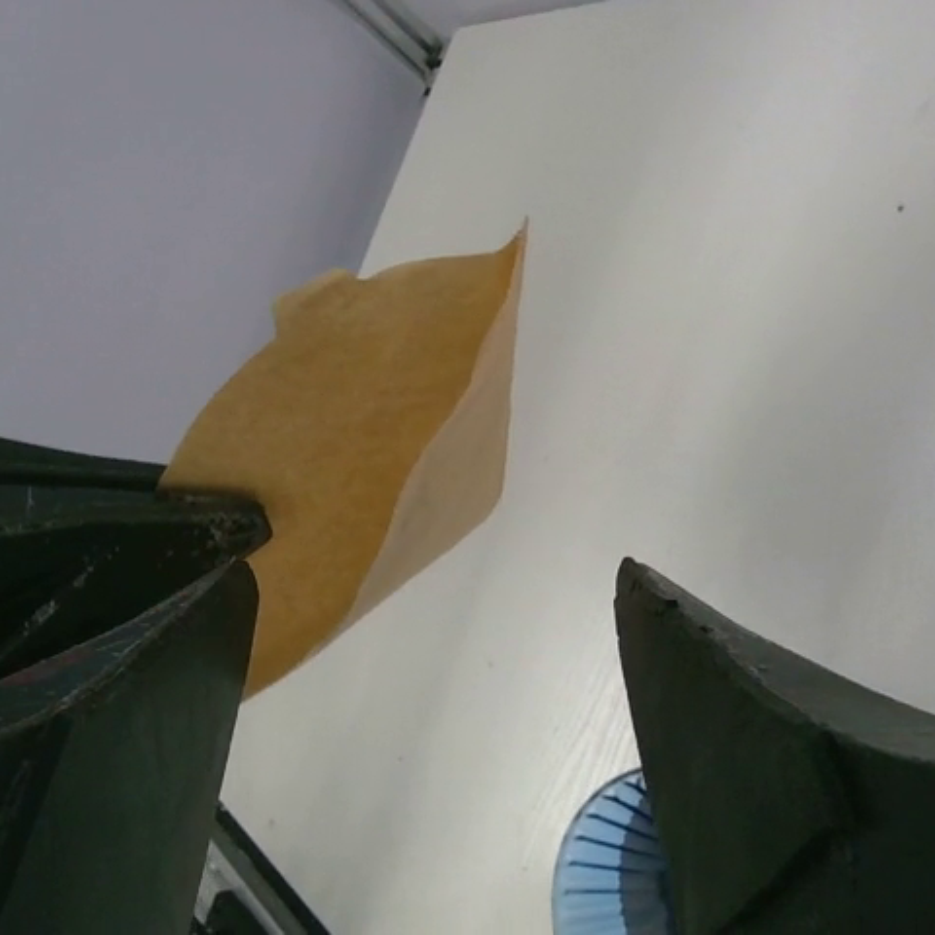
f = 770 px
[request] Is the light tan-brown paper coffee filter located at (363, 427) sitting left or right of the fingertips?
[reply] left
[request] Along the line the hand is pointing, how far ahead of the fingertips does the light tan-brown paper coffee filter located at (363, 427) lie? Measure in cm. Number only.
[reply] 2.8
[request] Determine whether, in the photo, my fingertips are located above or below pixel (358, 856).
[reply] above
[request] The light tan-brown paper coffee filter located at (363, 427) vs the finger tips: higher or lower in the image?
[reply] higher
